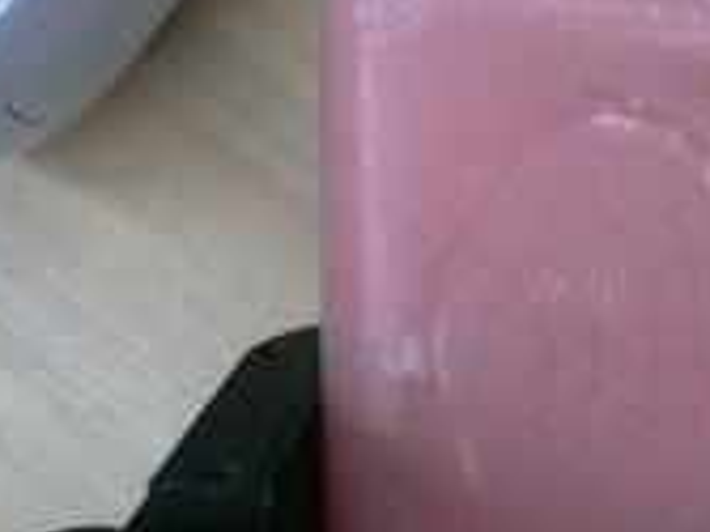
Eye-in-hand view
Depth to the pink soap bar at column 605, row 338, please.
Approximately 3.0 inches.
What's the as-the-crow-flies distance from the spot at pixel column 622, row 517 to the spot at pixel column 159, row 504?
Approximately 1.5 inches.
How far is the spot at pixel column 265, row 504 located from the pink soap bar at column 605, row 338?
Approximately 1.2 inches.
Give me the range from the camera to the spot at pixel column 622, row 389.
Approximately 3.0 inches.
